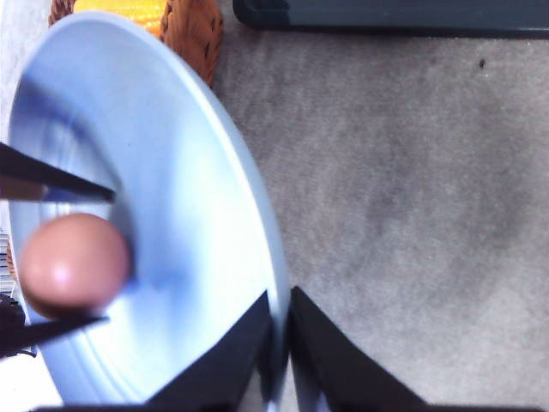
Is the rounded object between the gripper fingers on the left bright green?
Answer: No, it is pinkish brown.
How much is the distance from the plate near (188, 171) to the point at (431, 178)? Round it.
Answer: Around 12 centimeters, point to point.
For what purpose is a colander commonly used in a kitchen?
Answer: A colander is commonly used to drain water from foods such as pasta or washed vegetables.
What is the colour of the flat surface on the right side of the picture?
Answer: Grey
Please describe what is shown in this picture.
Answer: Dark gripper fingers are positioned around a tilted dish and a rounded object, above a flat surface with a woven basket and a tray at its edge.
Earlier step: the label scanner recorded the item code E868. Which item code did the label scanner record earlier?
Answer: The label scanner recorded the item code E868.
